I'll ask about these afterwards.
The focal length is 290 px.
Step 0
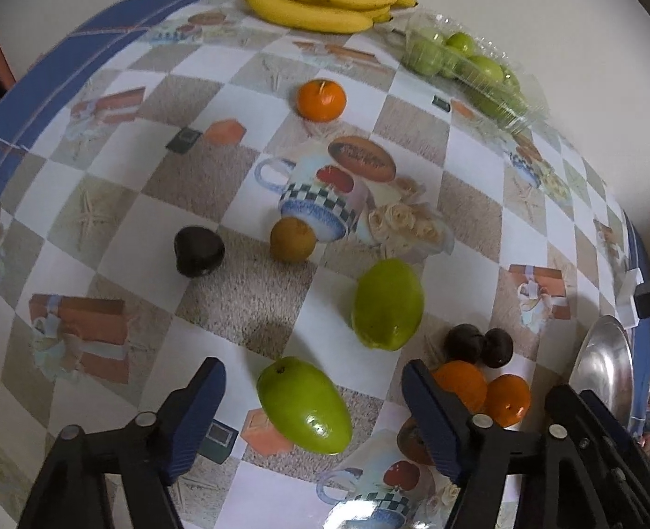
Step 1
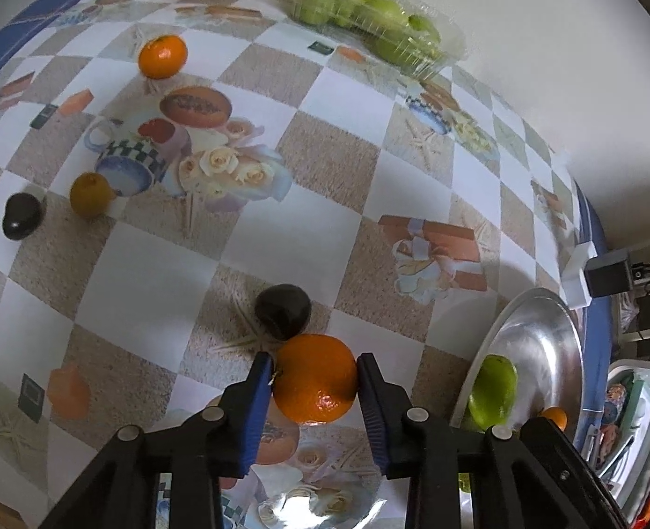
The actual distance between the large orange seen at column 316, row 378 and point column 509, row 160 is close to 32.0 cm.
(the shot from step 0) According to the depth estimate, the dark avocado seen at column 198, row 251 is 14.0 cm from the camera.
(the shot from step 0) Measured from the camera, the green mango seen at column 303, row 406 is 11.6 cm away.
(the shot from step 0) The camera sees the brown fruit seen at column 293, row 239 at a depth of 15.4 cm.
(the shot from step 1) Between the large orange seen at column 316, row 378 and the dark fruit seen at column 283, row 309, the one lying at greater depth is the dark fruit.
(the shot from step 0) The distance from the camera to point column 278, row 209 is 17.9 cm.
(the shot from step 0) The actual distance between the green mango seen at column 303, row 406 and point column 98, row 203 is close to 19.2 cm.
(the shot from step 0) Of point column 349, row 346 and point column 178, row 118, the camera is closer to point column 349, row 346.
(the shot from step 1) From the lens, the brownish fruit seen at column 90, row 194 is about 10.9 cm away.
